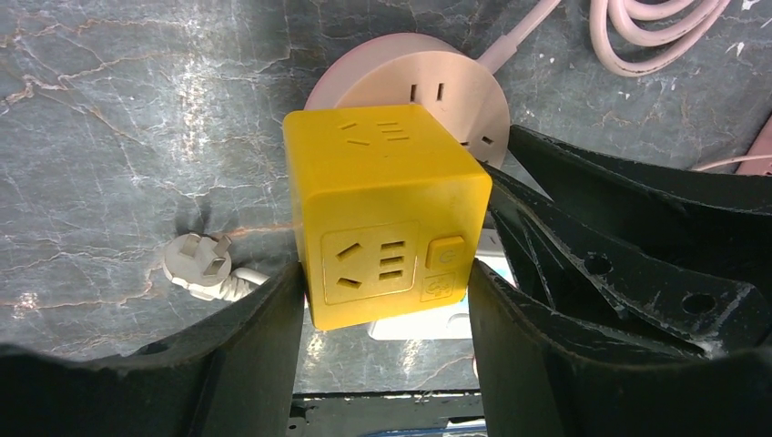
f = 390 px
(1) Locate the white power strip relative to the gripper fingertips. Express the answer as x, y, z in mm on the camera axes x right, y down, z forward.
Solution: (33, 51, 112)
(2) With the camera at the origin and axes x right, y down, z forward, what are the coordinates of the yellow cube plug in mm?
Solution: (-1, -9, 109)
